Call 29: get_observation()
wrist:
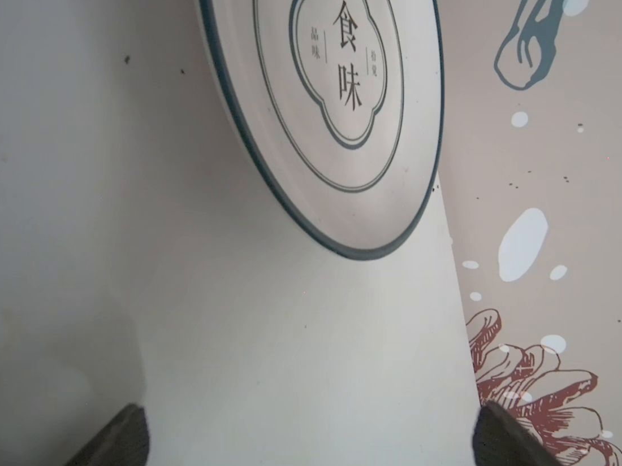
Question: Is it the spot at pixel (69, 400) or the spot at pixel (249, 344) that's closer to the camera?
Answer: The spot at pixel (69, 400).

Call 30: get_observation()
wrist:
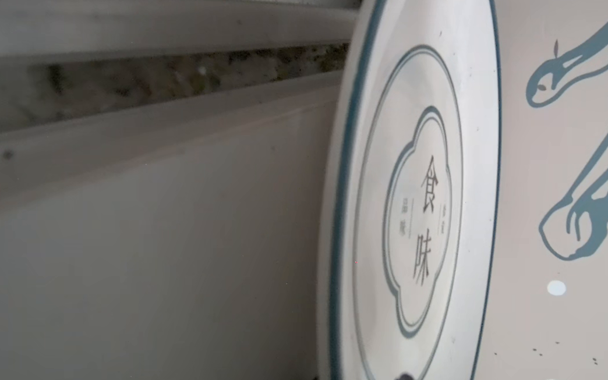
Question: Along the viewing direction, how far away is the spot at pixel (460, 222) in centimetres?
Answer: 15.6 centimetres.

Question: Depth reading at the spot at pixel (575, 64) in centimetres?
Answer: 17.5 centimetres.

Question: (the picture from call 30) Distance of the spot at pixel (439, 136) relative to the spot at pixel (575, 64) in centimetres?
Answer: 10.9 centimetres.

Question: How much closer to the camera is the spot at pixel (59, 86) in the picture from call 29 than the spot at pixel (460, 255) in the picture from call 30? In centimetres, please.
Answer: 7.4 centimetres.

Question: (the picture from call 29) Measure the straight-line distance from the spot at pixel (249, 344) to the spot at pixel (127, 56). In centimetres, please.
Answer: 9.2 centimetres.

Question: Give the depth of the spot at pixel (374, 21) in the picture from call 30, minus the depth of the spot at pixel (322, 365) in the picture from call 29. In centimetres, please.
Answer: -10.2 centimetres.

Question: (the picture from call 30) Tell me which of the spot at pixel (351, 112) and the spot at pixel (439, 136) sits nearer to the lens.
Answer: The spot at pixel (351, 112).

